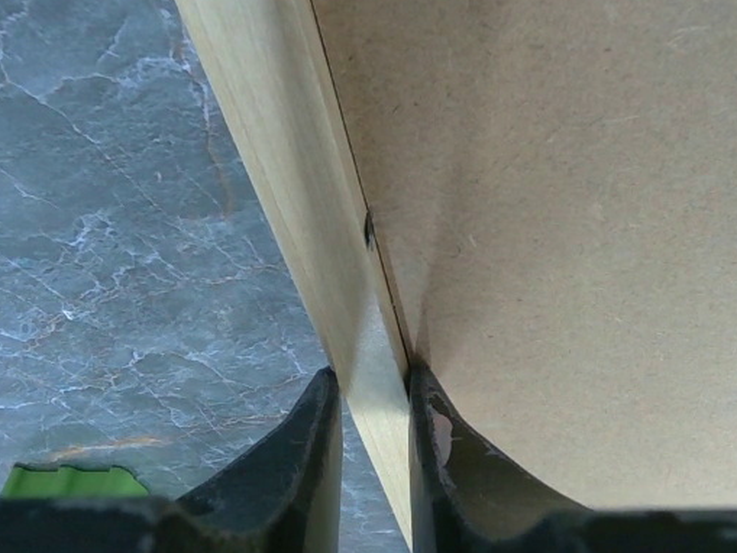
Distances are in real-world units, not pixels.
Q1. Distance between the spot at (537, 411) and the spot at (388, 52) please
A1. Approximately 10.9 centimeters

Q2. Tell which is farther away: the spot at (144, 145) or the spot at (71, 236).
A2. The spot at (71, 236)

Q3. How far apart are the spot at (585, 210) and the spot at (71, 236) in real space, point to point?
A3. Approximately 10.6 centimeters

